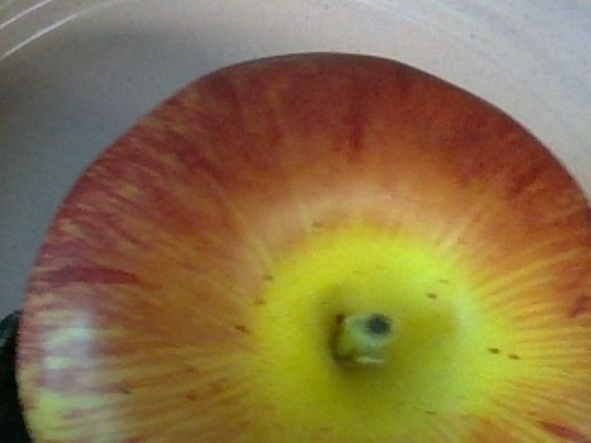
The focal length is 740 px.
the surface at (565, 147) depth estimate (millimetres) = 143
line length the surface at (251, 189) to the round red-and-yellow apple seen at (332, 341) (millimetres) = 17
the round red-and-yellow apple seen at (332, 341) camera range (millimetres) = 74
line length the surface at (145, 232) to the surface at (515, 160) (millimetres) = 40
